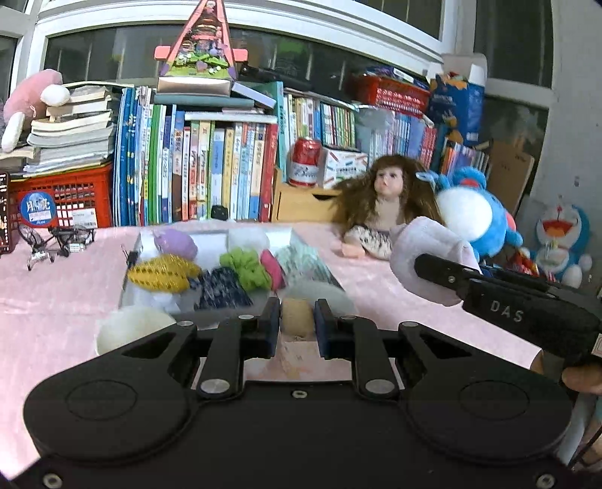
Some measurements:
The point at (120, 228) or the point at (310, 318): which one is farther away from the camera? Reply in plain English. The farther one is the point at (120, 228).
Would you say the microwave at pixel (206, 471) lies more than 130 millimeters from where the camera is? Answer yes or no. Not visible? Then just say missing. missing
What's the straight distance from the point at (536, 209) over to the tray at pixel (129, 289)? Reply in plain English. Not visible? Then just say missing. It's about 983 millimeters.
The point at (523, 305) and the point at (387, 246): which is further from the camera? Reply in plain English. Probably the point at (387, 246).
